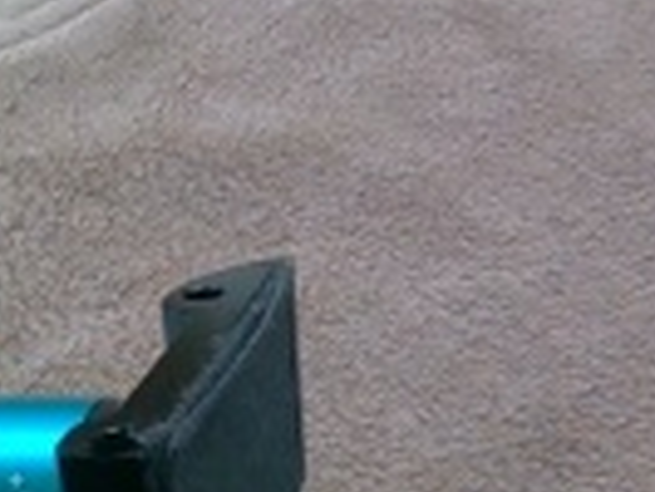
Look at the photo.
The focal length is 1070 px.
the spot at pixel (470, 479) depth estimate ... 19.9 cm.
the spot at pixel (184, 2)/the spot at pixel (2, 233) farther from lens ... The spot at pixel (184, 2).
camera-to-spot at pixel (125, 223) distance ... 24.6 cm.
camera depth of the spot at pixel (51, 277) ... 23.7 cm.
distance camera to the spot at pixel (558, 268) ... 23.1 cm.
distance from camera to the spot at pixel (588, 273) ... 23.0 cm.
